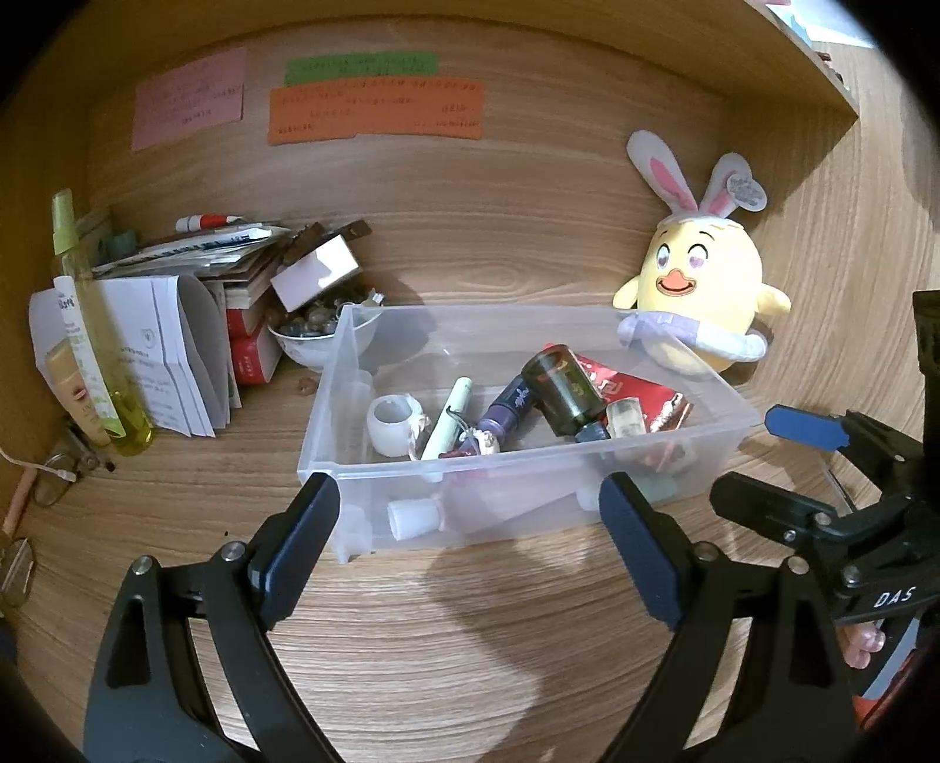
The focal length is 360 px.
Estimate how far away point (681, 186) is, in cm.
31.1
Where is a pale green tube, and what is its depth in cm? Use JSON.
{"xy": [450, 417], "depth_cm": 24.2}
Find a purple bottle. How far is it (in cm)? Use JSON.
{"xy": [509, 405], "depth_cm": 24.7}
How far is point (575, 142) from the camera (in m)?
0.312
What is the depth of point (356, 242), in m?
0.332
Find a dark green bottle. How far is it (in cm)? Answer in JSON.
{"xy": [564, 385], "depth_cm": 22.9}
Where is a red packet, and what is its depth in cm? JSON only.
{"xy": [629, 391], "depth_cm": 24.2}
